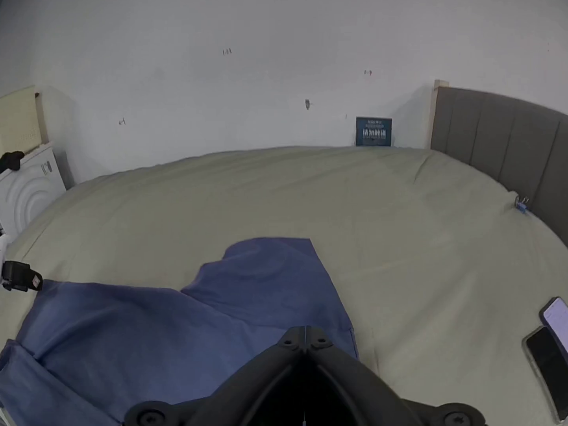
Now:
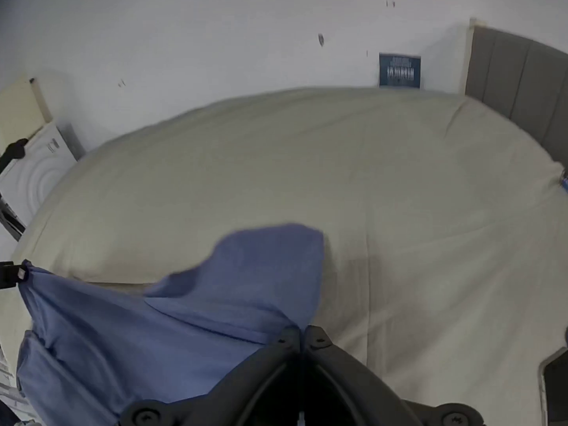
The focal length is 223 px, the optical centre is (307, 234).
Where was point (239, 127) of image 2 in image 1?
[237, 176]
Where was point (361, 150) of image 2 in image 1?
[346, 196]
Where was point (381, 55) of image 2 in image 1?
[358, 118]
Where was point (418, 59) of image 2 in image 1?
[389, 120]
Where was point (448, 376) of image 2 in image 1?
[443, 354]
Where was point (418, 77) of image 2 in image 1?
[389, 136]
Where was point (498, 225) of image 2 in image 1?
[463, 243]
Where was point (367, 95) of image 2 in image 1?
[346, 152]
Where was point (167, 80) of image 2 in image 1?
[165, 126]
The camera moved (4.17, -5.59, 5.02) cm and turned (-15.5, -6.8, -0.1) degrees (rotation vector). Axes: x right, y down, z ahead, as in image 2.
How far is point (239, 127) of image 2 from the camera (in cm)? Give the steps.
In image 1: (237, 176)
Lens distortion: too large to triangulate
Estimated depth ≈ 51.9 cm
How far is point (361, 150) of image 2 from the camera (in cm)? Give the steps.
In image 1: (346, 196)
Lens distortion: too large to triangulate
Estimated depth ≈ 37.7 cm
